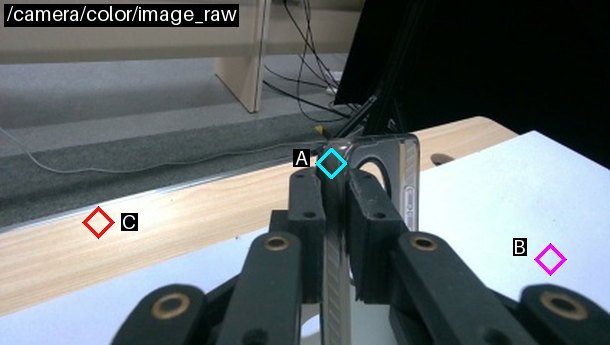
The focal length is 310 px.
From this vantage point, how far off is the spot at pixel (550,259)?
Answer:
0.324 m
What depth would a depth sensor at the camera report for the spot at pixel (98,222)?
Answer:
0.289 m
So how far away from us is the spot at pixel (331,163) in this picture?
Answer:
0.107 m
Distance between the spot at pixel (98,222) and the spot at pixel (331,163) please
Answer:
0.276 m
